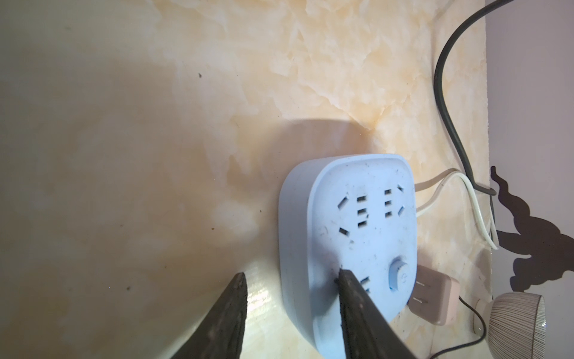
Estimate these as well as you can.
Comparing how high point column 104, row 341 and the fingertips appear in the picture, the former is lower.
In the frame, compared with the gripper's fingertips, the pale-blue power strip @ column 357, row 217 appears higher.
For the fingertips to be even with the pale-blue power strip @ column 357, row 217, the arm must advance 23 millimeters.
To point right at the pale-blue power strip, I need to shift 36 millimeters right and 20 millimeters up.
